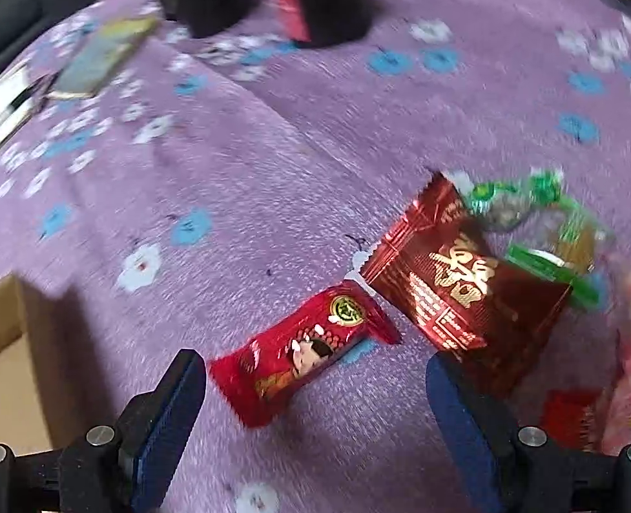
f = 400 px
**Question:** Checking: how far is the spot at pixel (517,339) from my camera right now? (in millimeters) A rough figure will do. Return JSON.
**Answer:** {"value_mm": 120}

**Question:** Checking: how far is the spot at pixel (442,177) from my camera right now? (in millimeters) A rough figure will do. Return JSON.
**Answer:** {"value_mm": 146}

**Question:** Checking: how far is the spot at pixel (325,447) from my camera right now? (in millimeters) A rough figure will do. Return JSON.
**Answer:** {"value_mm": 132}

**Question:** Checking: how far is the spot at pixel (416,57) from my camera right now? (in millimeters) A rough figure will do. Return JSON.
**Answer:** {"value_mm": 213}

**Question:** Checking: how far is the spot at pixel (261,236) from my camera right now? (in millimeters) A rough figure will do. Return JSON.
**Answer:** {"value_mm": 177}

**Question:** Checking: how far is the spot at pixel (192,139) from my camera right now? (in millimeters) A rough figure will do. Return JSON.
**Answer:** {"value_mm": 212}

